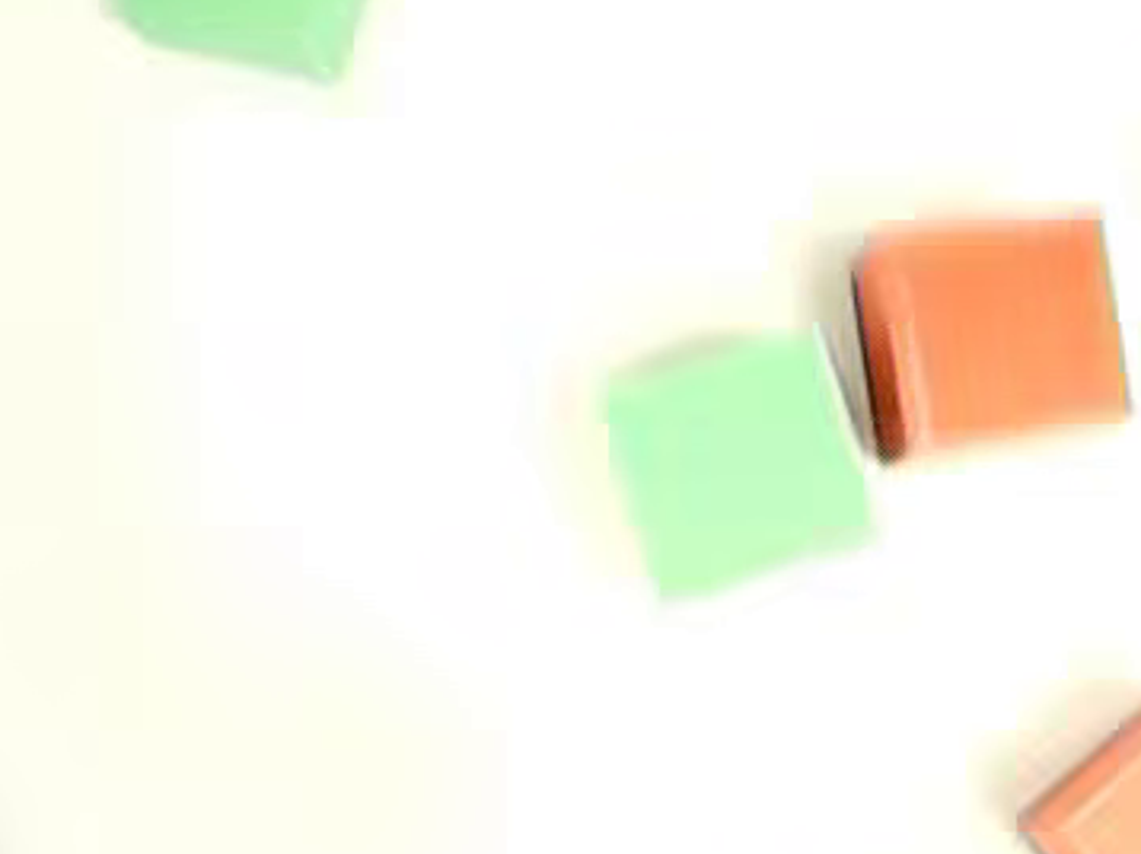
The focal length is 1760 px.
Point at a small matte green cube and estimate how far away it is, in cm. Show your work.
Location: (737, 463)
Edge pixels: (626, 496), (844, 426)
Size in pixels = √((844 - 626)² + (496 - 426)²) = 229 px
Real size ≈ 2.2 cm
Distance from the camera = focal length × real size / size in pixels = 1760 × 2.2 / 229 = 16.9 cm
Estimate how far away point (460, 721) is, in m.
0.19
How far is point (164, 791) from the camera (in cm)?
18.7
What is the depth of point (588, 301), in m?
0.18
